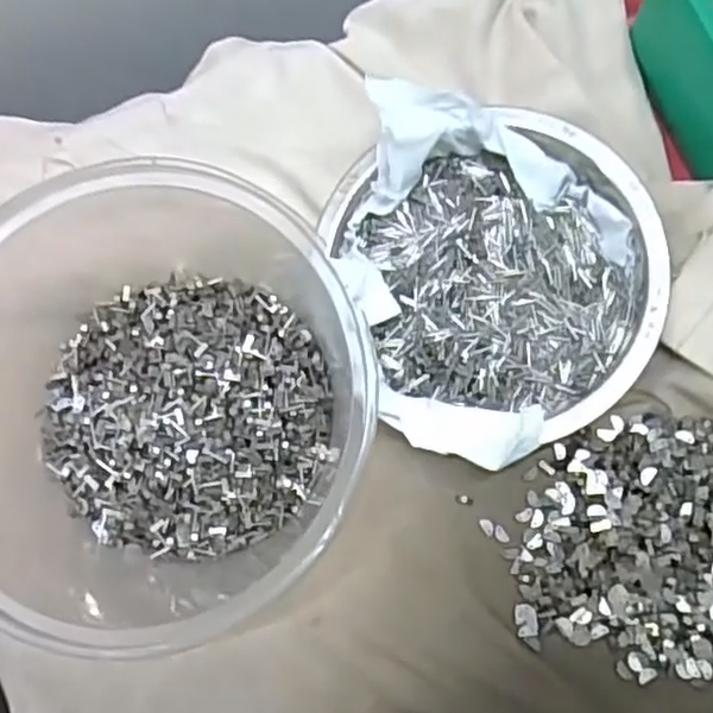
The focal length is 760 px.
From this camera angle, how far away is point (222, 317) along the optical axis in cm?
27.5

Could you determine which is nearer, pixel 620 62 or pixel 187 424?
pixel 187 424

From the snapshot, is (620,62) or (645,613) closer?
(645,613)

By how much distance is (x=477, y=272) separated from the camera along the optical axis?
0.283 meters

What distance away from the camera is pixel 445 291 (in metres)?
0.283

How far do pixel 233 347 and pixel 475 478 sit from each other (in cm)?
9.8

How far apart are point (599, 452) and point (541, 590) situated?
0.052 metres

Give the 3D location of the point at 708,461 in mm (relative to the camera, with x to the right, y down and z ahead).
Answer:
(120, 36, 260)

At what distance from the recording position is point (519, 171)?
0.282 meters

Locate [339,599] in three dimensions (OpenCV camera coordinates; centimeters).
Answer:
(-0.6, 8.6, 27.0)

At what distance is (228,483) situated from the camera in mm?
270

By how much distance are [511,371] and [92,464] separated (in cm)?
15.4

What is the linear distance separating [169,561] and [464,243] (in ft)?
0.520

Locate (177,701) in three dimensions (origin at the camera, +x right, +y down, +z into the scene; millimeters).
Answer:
(-63, 121, 266)

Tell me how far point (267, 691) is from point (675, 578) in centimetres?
14.4

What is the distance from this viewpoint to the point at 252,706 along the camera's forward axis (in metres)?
0.261

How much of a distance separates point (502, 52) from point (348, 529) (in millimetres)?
193

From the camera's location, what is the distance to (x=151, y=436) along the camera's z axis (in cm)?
26.3

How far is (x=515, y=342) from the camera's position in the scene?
0.277 m

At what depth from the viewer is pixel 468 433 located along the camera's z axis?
257 mm
